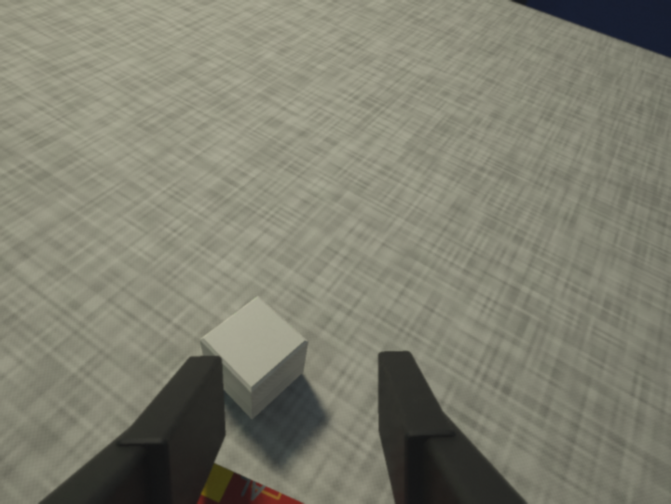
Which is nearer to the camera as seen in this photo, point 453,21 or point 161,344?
point 161,344

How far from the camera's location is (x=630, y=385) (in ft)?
0.609

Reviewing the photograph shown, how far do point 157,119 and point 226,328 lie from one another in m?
0.157

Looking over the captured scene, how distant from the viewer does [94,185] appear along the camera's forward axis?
0.717 feet

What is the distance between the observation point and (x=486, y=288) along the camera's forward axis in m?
0.208

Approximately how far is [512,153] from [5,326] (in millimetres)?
266

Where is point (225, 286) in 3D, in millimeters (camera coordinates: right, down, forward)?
(-46, 14, 192)

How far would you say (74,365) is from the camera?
6.40 inches

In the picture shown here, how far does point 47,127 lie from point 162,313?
0.136 m

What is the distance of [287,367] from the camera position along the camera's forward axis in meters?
0.152

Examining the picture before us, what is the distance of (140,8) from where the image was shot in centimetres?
33.5

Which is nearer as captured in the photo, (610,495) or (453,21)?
(610,495)

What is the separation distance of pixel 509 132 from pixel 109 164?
23.4 cm

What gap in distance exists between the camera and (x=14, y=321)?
0.558ft

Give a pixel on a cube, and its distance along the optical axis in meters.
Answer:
(256, 355), 0.147 meters

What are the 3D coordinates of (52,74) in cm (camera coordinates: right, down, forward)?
(-16.6, -10.4, 27.1)

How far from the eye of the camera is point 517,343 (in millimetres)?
192

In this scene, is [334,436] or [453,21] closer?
[334,436]
